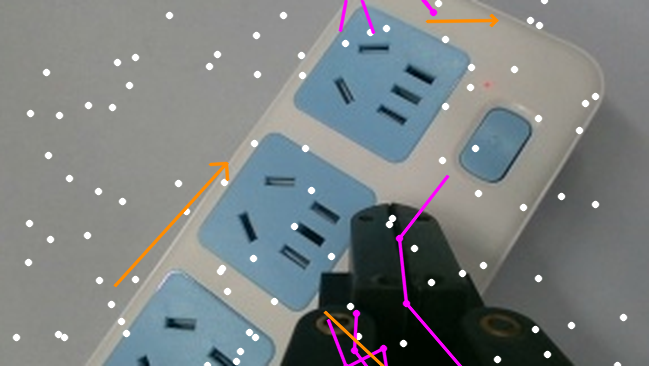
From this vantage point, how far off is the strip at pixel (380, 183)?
Around 11.7 cm.
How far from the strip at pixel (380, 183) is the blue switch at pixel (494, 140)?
Around 2.8 cm.
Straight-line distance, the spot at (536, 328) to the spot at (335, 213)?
Around 5.9 cm.
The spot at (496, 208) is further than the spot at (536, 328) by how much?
Around 4.5 cm.
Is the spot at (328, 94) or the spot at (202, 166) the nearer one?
The spot at (328, 94).
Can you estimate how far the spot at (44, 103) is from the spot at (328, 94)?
Around 11.9 cm.
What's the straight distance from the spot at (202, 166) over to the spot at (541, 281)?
Around 10.9 cm.
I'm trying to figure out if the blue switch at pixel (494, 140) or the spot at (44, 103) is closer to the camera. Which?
The blue switch at pixel (494, 140).
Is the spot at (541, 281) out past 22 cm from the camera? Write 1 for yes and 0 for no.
0
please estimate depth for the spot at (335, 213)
Around 11.7 cm.
